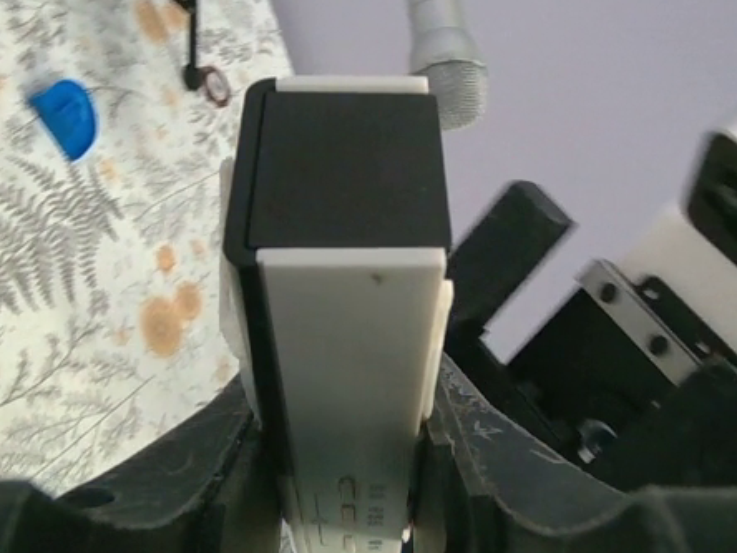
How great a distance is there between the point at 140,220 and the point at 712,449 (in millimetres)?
451

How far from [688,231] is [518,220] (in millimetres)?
48

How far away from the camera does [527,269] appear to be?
0.200 meters

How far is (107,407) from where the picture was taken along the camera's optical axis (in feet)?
1.544

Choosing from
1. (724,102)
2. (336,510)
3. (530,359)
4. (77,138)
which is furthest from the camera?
(724,102)

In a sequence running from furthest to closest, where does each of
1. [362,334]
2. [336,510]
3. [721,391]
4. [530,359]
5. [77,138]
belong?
1. [77,138]
2. [530,359]
3. [721,391]
4. [336,510]
5. [362,334]

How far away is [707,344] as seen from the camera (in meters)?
0.197

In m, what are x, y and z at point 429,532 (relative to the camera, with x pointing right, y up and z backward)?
(0.009, -0.039, -0.109)

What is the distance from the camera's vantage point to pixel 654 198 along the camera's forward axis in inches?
30.58

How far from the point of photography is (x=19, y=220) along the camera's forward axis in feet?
1.435

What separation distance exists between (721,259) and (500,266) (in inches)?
2.38

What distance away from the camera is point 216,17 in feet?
2.317

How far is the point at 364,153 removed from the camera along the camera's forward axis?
0.264ft

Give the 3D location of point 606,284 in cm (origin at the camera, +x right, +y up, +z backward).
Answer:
(6.9, -0.2, -20.7)

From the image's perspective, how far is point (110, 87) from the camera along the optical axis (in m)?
0.540

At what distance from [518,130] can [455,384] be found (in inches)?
28.56

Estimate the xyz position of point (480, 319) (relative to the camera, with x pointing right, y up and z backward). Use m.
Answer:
(0.032, -0.012, -0.206)

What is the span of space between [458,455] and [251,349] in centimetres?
2.9

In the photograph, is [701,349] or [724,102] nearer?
[701,349]

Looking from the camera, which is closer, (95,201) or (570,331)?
(570,331)

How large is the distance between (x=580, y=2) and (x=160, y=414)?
583 millimetres

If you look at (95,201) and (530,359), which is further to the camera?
(95,201)

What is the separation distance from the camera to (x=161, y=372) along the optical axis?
524mm
